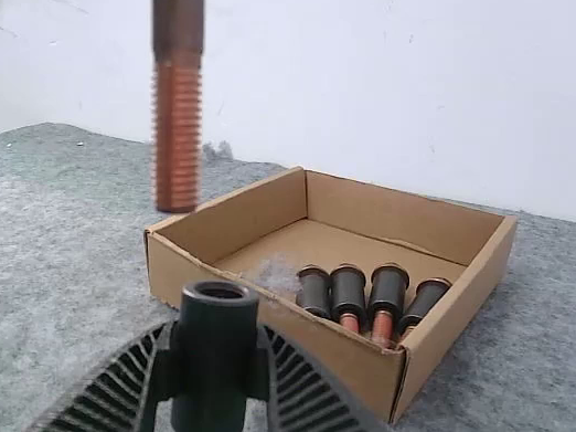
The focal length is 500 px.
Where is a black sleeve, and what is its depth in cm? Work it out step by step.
Pixel: (212, 392)
Edge pixels: (171, 361), (256, 363)
Apparent size = sqrt((256 - 171)^2 + (363 - 361)^2) = 85 px
Real size: about 2.0 cm
Distance from the camera = focal length * real size / apparent size = 500 * 2.0 / 85 = 11.8 cm
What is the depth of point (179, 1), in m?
0.077
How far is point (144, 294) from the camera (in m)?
0.284
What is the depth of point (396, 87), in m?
0.404
